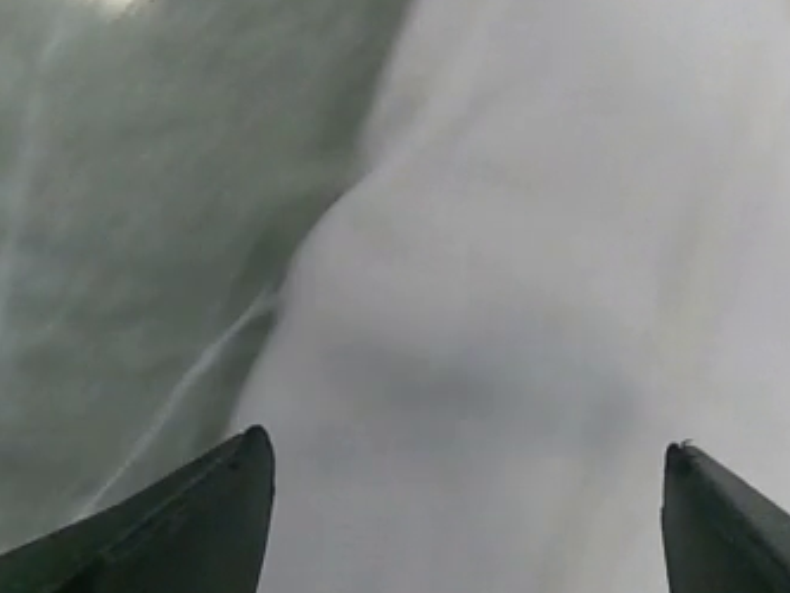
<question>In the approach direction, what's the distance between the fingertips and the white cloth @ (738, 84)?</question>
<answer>That'd be 15.3 centimeters.</answer>
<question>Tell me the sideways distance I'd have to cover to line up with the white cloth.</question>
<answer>Close to 7.3 centimeters right.</answer>
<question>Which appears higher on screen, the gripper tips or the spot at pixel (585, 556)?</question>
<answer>The gripper tips are higher in the image.</answer>
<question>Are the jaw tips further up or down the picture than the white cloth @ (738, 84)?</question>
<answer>In the picture, the jaw tips appear further down.</answer>
